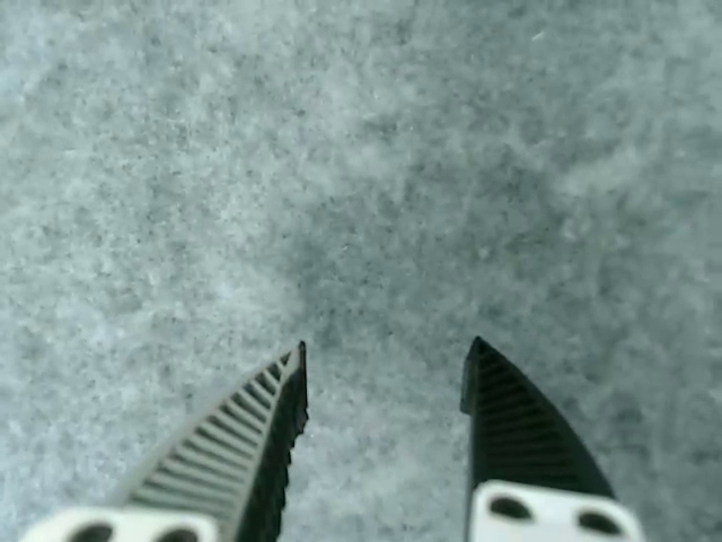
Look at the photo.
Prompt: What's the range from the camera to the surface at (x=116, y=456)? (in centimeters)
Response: roughly 16.0 cm

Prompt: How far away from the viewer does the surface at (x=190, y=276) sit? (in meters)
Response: roughly 0.146 m

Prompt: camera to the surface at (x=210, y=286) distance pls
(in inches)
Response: roughly 5.8 in

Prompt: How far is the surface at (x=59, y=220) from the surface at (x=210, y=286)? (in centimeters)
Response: roughly 4.7 cm

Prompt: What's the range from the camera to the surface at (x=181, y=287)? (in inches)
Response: roughly 5.8 in

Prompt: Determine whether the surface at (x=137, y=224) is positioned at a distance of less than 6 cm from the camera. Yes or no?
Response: no

